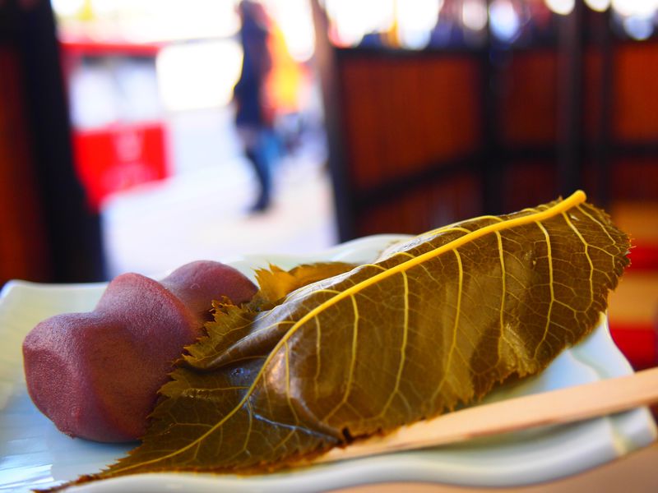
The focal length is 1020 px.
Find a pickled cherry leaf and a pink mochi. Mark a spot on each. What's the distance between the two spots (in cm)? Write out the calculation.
Pickled cherry leaf: pixel (387, 340), depth ~ 19.6 cm
Pink mochi: pixel (122, 349), depth ~ 20.6 cm
Gap in the image plane ~ 5.3 cm
Depth gap = 20.6 - 19.6 = 1.0 cm
Distance = sqrt(gap in the image plane**2 + depth gap**2) = sqrt(5.3**2 + 1.0**2) = 5.4 cm
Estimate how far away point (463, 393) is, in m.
0.194
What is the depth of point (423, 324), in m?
0.200
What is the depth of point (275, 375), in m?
0.195
